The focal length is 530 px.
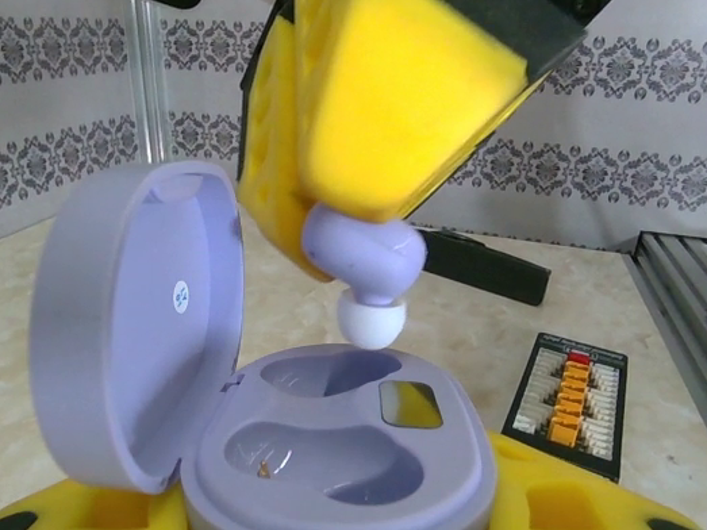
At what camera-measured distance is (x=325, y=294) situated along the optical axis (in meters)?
0.53

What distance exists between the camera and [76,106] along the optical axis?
2.286 feet

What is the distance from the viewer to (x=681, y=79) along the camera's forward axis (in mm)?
628

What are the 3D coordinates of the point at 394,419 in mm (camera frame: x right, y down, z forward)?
(6, 22, 76)

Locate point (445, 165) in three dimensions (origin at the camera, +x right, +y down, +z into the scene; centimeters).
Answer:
(1.5, -1.7, 8.9)

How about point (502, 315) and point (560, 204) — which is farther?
point (560, 204)

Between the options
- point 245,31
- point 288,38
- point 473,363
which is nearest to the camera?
point 288,38

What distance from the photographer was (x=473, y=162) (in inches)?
29.00

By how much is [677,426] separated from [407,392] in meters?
0.38

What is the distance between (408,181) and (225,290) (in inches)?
1.67

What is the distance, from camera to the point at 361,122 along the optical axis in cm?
8.3

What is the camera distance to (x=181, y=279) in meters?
0.09

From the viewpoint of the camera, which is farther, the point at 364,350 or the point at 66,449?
the point at 364,350

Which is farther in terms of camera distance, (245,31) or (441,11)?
(245,31)

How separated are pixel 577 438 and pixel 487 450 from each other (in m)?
0.30

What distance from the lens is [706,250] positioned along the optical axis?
2.203 feet

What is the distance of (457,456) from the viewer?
6.9 cm

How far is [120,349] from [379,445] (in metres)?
0.04

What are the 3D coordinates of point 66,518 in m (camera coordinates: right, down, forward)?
(-0.035, 0.031, 0.063)

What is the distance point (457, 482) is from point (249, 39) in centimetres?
79.8

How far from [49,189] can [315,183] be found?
2.336 ft

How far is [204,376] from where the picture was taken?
0.303 feet

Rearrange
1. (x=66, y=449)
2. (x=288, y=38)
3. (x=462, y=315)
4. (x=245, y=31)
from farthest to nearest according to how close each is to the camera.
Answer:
1. (x=245, y=31)
2. (x=462, y=315)
3. (x=288, y=38)
4. (x=66, y=449)
